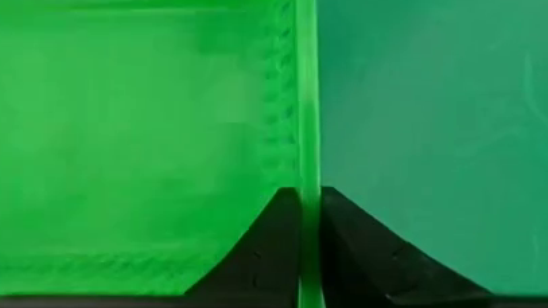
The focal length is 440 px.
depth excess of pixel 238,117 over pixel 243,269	14.2 centimeters.
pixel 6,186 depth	20.6 centimeters.
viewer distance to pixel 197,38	20.9 centimeters.
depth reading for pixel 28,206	20.5 centimeters.
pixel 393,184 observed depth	22.2 centimeters.
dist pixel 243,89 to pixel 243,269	15.1 centimeters.
